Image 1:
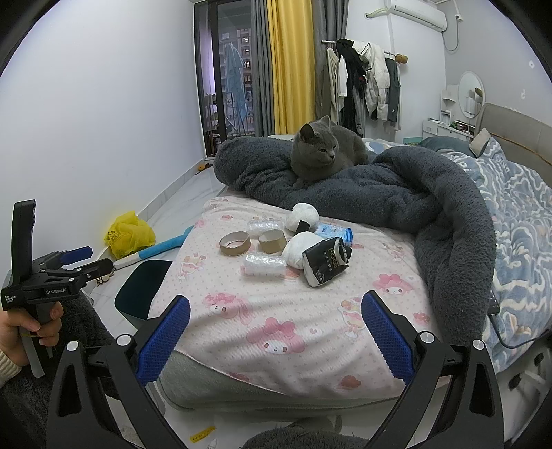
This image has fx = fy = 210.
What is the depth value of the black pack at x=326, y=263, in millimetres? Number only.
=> 295
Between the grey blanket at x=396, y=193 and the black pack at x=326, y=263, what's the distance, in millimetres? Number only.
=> 253
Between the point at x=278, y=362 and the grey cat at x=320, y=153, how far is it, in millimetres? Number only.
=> 414
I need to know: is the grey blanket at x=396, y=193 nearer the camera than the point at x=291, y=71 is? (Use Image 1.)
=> yes
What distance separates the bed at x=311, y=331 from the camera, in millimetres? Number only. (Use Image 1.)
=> 242
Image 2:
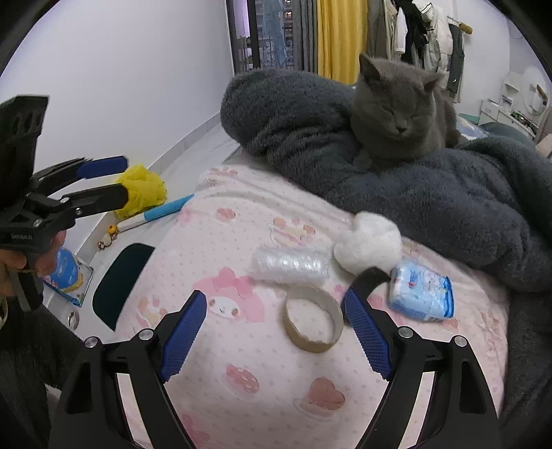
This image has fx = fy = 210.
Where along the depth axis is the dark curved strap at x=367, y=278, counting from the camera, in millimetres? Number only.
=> 164
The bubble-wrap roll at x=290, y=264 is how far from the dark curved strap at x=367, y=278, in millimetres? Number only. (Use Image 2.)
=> 67
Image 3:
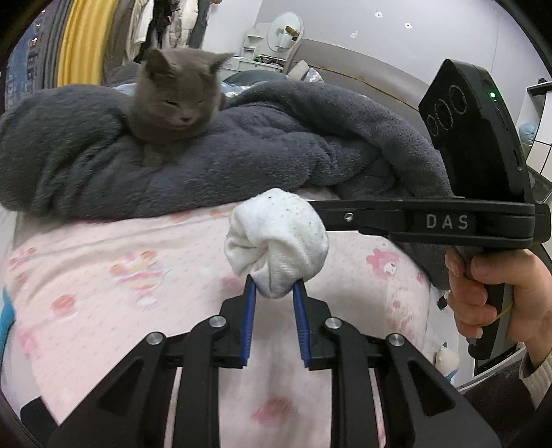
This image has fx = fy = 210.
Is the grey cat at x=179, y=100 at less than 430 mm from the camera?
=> yes
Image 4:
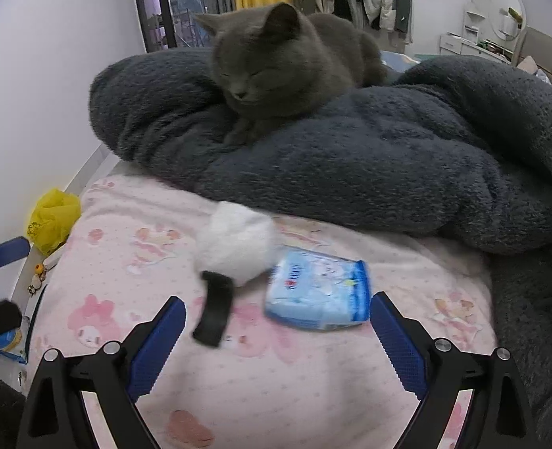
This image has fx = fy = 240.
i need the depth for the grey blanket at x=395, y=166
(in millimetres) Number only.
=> 171
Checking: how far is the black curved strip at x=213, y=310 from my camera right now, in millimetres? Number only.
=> 162
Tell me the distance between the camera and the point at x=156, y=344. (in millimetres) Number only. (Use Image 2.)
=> 66
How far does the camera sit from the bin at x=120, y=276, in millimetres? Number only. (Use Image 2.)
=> 443
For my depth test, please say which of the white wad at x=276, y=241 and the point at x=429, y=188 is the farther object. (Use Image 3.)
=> point at x=429, y=188
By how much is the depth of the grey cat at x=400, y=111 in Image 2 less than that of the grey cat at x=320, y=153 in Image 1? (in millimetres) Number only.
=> 273
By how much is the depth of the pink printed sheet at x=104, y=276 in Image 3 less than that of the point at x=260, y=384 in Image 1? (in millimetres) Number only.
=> 97
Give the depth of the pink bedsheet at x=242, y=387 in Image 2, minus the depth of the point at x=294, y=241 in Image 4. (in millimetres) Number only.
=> -84
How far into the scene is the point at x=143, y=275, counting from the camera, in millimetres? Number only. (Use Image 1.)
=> 597
